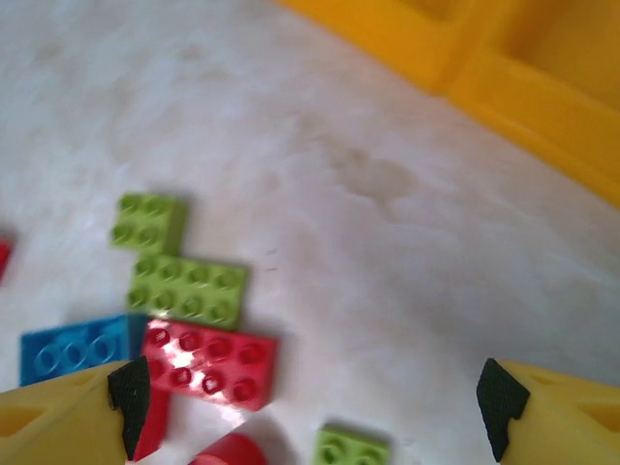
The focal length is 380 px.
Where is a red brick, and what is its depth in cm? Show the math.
Position in the image: (208, 359)
Edge pixels: (143, 353), (273, 376)
Size in pixels = √((273 − 143)² + (376 − 353)²) = 132 px
Actual size ≈ 6.6 cm
Distance from the camera = focal length × actual size / size in pixels = 380 × 6.6 / 132 = 19.0 cm
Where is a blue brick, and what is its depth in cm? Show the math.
Position in the image: (78, 350)
Edge pixels: (20, 360), (144, 334)
Size in pixels = √((144 − 20)² + (360 − 334)²) = 127 px
Actual size ≈ 6.8 cm
Distance from the camera = focal length × actual size / size in pixels = 380 × 6.8 / 127 = 20.3 cm
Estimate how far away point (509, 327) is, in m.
0.17
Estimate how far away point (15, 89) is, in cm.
27.1
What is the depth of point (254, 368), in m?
0.18
